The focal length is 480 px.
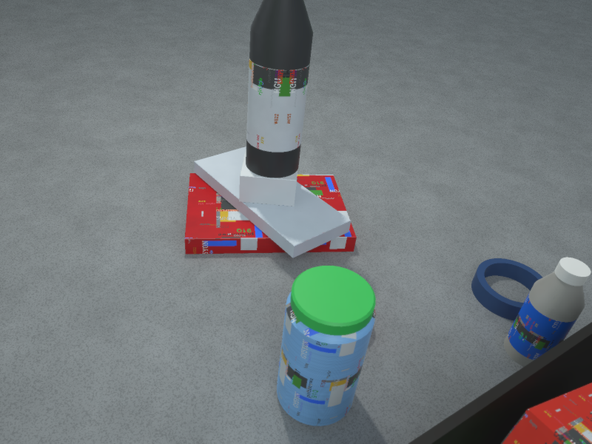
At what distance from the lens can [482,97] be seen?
1.263 m

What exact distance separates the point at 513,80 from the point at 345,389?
4.109 ft

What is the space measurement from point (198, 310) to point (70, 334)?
0.141 m

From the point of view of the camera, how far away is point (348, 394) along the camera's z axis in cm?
45.7

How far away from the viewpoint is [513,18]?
2.070 metres

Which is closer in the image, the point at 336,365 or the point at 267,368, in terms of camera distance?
the point at 336,365

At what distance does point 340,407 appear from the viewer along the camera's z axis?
461 millimetres

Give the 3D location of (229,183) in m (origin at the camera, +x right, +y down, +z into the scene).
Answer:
(-0.099, -0.058, 0.726)

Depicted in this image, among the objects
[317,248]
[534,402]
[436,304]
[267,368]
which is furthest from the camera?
[317,248]

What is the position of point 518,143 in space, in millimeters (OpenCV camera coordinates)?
(483, -171, 1054)

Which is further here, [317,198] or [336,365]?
[317,198]

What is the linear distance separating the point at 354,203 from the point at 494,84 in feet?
2.618

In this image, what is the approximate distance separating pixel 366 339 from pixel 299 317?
0.205 ft

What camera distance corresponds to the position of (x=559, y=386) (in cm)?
42.6

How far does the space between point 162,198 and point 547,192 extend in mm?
685

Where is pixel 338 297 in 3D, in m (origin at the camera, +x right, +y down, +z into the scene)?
(0.036, 0.064, 0.414)

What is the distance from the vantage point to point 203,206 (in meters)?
0.708

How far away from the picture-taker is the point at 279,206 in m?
0.689

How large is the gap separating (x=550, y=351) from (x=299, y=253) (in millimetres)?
338

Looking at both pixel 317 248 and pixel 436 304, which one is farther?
pixel 317 248

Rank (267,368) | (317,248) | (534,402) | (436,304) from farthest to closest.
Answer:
(317,248) > (436,304) > (267,368) > (534,402)

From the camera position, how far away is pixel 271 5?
55.0 centimetres

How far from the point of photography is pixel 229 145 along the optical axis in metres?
0.924
